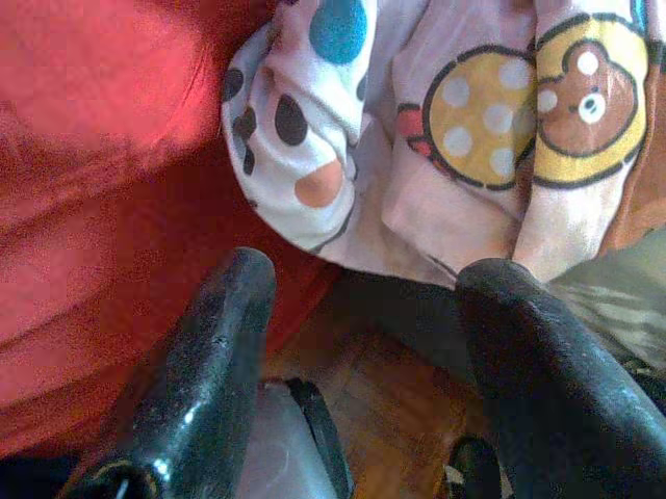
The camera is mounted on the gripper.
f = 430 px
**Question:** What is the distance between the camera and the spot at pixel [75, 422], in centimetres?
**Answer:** 31.5 centimetres

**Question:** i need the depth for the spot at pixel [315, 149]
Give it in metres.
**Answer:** 0.206 metres

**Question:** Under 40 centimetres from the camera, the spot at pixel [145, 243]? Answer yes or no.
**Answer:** Yes

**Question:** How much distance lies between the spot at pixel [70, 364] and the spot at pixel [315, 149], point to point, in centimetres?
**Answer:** 21.7 centimetres

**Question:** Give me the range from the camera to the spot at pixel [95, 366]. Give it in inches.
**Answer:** 11.6 inches

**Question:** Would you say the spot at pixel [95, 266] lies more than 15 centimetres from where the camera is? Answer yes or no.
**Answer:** Yes

